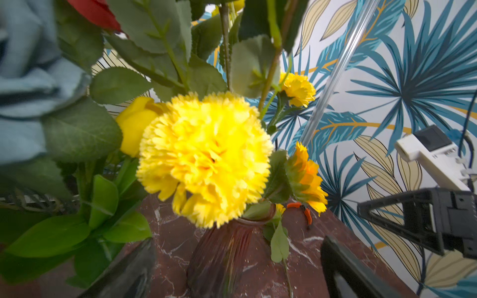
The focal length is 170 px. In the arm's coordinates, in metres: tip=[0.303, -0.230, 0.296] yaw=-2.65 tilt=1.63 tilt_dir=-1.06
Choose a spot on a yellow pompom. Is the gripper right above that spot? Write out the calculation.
Yellow pompom: at (206, 159)
Spot straight below the gripper: (238, 242)
Offset right in the image ≈ -0.030 m
Offset up in the image ≈ 0.001 m
Image right, in the arm's axes = (cos(yaw), sin(yaw)) = (cos(-2.65), sin(-2.65)) = (-0.882, -0.472)
Image up, in the arm's axes = (-sin(yaw), cos(yaw)) = (0.472, -0.882)
Move = offset right × image right + offset up × image up = -0.030 × (-0.882, -0.472) + 0.001 × (0.472, -0.882) = (0.027, 0.013) m
Goal = tip + move = (0.303, -0.230) + (0.027, 0.013) = (0.330, -0.217) m
Length of the move = √(0.027² + 0.013²) = 0.030 m
Lined up (within 0.02 m)? 0.030 ≥ 0.02, so no
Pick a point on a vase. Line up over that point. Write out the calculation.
Vase: at (221, 257)
Spot straight below the gripper: (238, 242)
Offset right in the image ≈ 0.029 m (as if seen from straight overhead; perspective puts the point's pixel left of the landing spot)
Offset up in the image ≈ 0.103 m (as if seen from straight overhead; perspective puts the point's pixel below the landing spot)
Image right, in the arm's axes = (cos(yaw), sin(yaw)) = (cos(-2.65), sin(-2.65)) = (-0.882, -0.472)
Image up, in the arm's axes = (-sin(yaw), cos(yaw)) = (0.472, -0.882)
Move = offset right × image right + offset up × image up = 0.029 × (-0.882, -0.472) + 0.103 × (0.472, -0.882) = (0.023, -0.105) m
Goal = tip + move = (0.303, -0.230) + (0.023, -0.105) = (0.326, -0.335) m
Length of the move = √(0.023² + (-0.105)²) = 0.107 m
Lined up before moving (within 0.02 m)? 0.107 ≥ 0.02, so no
